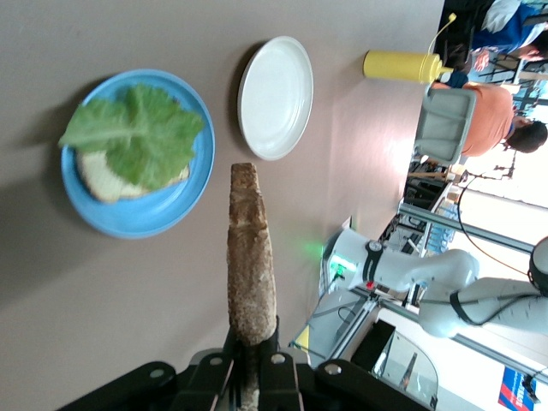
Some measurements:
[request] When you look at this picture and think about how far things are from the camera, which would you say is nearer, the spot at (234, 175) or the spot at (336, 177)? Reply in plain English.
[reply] The spot at (234, 175).
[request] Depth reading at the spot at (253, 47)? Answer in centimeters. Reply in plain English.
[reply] 51.9 centimetres from the camera.
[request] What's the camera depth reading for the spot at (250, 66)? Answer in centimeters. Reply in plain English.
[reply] It's roughly 49.3 centimetres from the lens.
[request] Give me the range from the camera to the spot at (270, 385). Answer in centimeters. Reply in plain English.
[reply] Around 9.8 centimetres.
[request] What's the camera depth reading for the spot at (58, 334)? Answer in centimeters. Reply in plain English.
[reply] 39.8 centimetres, roughly.
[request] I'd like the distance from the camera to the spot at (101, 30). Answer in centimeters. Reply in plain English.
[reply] It's about 33.9 centimetres away.
